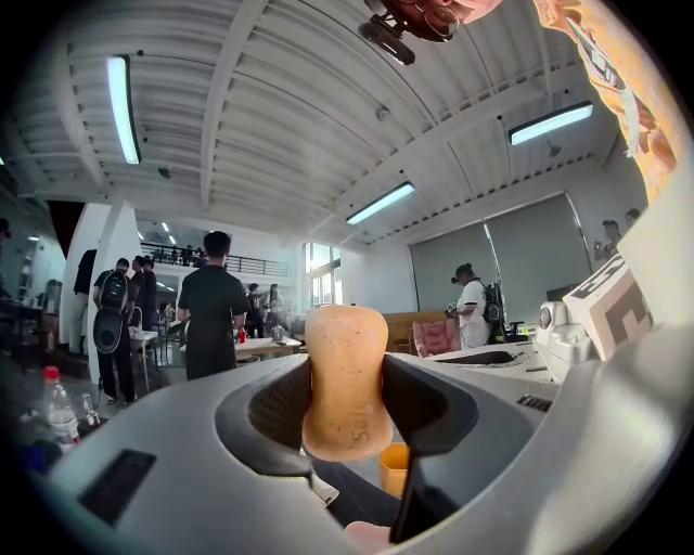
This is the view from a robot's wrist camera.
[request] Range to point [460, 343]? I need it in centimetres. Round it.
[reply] 212 cm
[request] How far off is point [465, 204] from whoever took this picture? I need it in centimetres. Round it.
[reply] 306 cm
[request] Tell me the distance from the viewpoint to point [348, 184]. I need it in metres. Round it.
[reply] 2.51 m
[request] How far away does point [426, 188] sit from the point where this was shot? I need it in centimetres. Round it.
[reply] 261 cm
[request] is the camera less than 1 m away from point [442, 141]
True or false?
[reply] False
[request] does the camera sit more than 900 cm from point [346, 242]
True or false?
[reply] False
